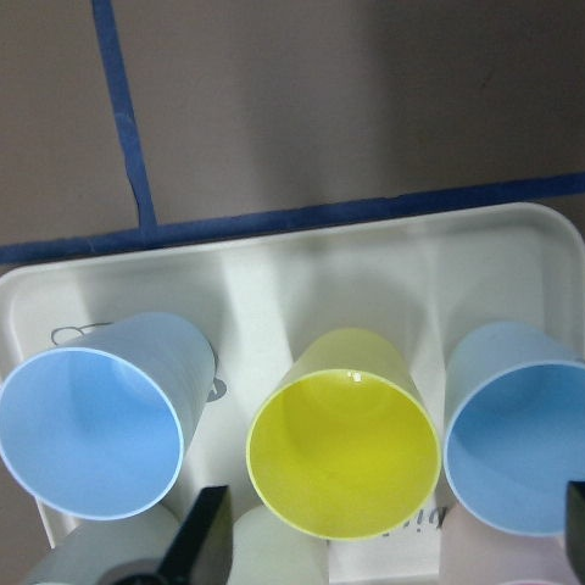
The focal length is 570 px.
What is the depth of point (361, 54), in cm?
25.7
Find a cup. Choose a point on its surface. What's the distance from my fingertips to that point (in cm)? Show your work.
Where the fingertips would meet: at (395, 497), depth ≈ 16.0 cm
Cup: at (98, 413), depth ≈ 26.4 cm
Forward = object depth - fingertip depth = 26.4 - 16.0 = 10.4 cm
Right of the fingertips ≈ -13.1 cm
Down from the fingertips ≈ -0.2 cm
Straight-line distance = sqrt(forward^2 + right^2 + down^2) = sqrt(10.4^2 + (-13.1)^2 + (-0.2)^2) = 16.7 cm
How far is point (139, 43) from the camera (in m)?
0.259
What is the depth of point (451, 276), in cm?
27.9
